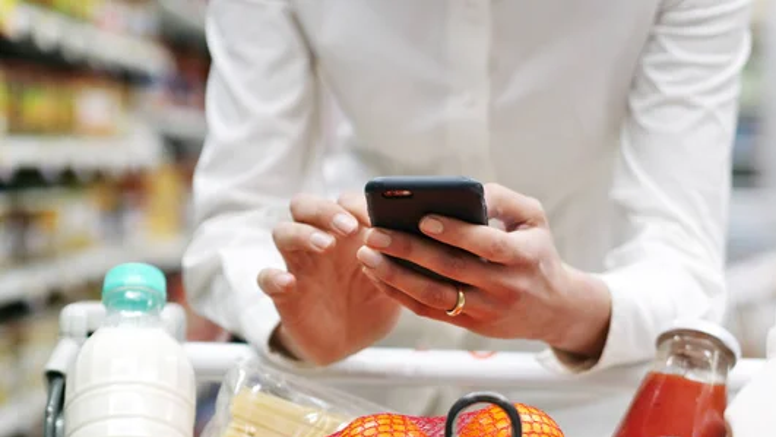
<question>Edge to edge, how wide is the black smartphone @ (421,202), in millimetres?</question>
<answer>About 70 millimetres.</answer>
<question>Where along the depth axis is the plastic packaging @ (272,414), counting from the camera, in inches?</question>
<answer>About 44.1 inches.</answer>
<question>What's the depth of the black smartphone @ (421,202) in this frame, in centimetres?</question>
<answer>About 98.0 centimetres.</answer>
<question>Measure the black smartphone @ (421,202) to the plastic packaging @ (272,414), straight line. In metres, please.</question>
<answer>About 0.224 metres.</answer>
